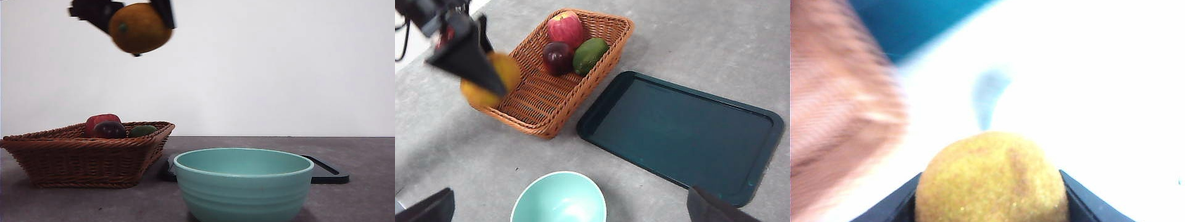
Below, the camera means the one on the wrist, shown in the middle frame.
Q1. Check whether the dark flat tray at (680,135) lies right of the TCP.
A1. Yes.

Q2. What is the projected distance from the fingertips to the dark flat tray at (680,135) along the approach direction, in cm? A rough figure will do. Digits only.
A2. 32

